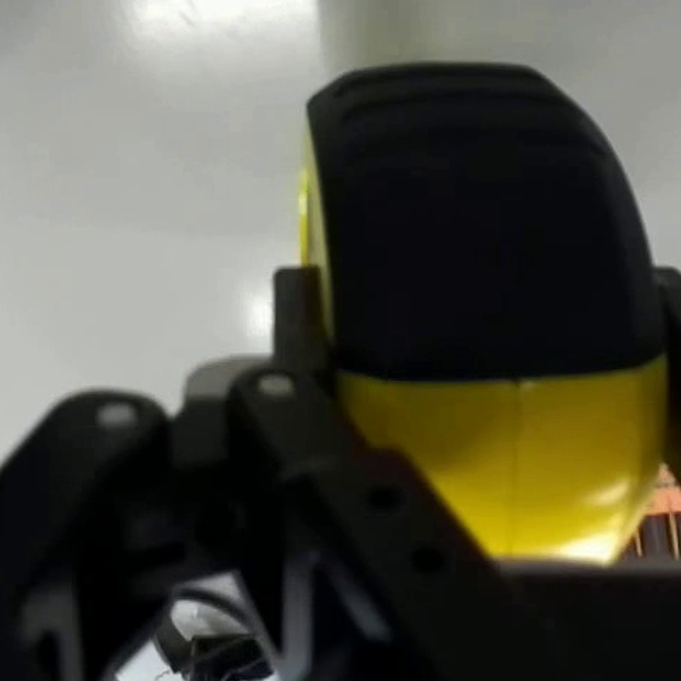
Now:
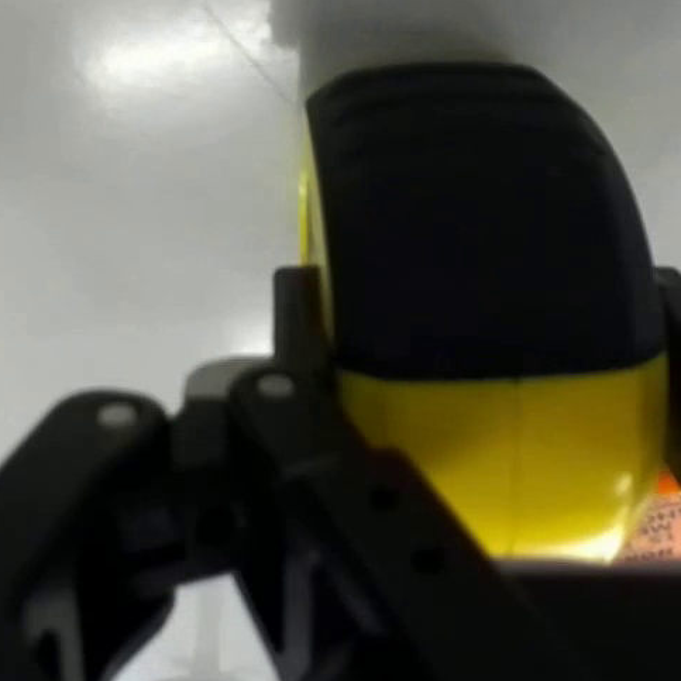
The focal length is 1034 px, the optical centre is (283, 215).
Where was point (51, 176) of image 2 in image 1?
[145, 52]
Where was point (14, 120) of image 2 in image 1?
out of view
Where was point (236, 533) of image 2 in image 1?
on the gripper
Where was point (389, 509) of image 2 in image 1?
on the gripper
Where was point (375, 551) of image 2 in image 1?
on the gripper
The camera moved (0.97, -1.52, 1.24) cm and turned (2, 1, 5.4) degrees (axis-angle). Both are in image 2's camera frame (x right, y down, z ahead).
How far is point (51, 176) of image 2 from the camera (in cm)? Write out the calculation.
Match in image 1: (145, 52)
Lens distortion: small
Corrected for the turn = (145, 52) rotated by (-2, -1, -5.4) degrees = (114, 103)
Disparity in y = 103 - 176 = -73 px
Pixels from centre = 103 - 215 = -112 px
Depth = (focal length * move down - pixels from centre * move ahead) / disparity = (1034 * (-1.52) - (-112) * 1.24) / (-73) = (-1571.68 - (-138.88)) / (-73) = -1432.8 / (-73) = 19.6 cm
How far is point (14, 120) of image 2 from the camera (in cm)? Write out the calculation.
Match in image 1: out of view, so can't triangulate
Depth by eye ≈ 18.4 cm
